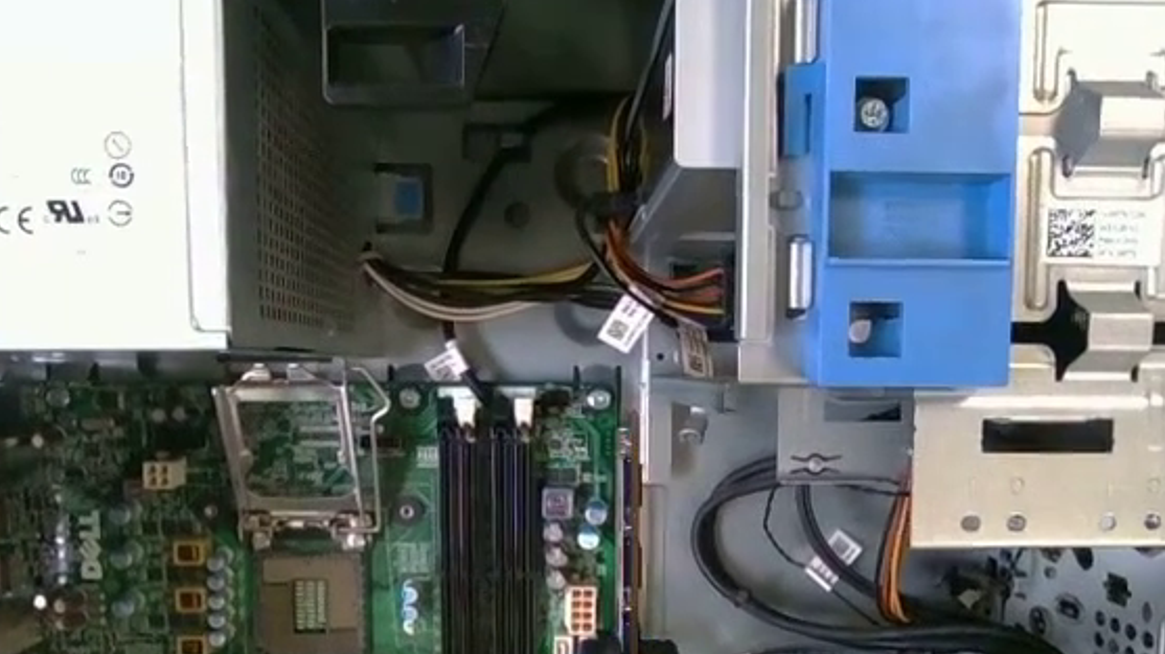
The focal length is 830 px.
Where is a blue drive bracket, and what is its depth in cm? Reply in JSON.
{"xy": [898, 126], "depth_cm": 16.4}
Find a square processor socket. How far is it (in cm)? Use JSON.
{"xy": [312, 592], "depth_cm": 32.0}
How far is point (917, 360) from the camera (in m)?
0.164
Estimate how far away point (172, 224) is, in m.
0.168
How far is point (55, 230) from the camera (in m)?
0.168
